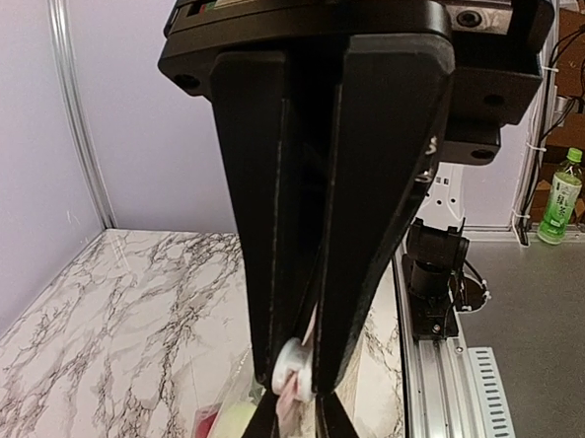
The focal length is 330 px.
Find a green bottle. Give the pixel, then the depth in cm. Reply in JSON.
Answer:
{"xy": [564, 194], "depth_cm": 51.1}

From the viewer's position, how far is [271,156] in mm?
65

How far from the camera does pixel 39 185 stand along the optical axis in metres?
0.59

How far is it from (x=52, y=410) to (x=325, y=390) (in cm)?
49.7

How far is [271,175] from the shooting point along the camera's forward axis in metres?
0.07

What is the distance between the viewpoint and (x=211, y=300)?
0.54m

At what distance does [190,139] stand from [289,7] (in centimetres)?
66.0

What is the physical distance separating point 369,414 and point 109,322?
1.435 feet

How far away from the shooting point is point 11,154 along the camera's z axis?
20.06 inches

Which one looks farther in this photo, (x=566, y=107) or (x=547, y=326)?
(x=566, y=107)

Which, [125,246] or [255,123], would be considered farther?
[125,246]

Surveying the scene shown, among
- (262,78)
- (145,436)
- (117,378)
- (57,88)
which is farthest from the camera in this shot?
(57,88)

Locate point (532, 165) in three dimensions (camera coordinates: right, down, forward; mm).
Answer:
(485, -110, 549)

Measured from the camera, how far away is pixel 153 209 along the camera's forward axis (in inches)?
30.65

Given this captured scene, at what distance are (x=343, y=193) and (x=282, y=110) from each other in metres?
0.02

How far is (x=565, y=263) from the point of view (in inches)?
20.25

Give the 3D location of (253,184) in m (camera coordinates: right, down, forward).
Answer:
(-0.008, -0.007, 0.067)

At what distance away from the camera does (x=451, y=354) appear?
1.292 feet
